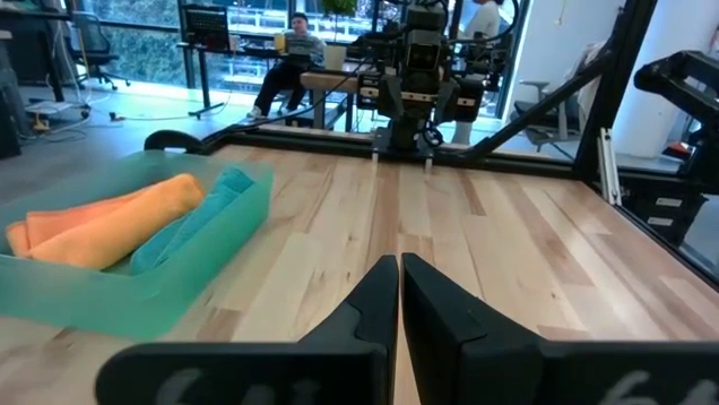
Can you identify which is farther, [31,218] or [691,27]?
[691,27]

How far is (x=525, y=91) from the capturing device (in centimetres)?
391.2

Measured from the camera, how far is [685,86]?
2.292ft

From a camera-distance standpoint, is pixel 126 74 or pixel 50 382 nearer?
pixel 50 382

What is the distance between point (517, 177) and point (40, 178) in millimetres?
2882

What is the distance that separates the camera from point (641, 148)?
3075 mm

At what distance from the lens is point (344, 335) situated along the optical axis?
60 millimetres

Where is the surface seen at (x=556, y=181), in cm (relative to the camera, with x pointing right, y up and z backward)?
(38.1, 4.0, -70.1)

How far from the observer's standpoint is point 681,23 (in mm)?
2680

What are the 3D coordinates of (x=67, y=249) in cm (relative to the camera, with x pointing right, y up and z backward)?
(-25.4, -4.1, -31.6)

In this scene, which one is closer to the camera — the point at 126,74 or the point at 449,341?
the point at 449,341

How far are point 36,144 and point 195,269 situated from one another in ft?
11.668

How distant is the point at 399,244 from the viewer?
44.3 centimetres

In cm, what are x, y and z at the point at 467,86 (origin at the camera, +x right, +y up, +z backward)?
(16.0, 17.2, -54.2)

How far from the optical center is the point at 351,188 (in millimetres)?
586

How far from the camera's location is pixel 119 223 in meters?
0.360

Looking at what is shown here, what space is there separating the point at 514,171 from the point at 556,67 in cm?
382.9

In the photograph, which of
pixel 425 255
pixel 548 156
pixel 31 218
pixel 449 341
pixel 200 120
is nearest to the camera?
pixel 449 341

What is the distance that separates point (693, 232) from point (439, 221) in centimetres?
63.5

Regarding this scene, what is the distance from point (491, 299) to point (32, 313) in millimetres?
399

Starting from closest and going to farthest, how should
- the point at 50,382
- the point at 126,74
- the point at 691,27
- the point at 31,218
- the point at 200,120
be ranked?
the point at 50,382
the point at 31,218
the point at 691,27
the point at 200,120
the point at 126,74

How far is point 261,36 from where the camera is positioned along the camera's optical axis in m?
3.302

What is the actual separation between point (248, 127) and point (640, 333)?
71.8 centimetres
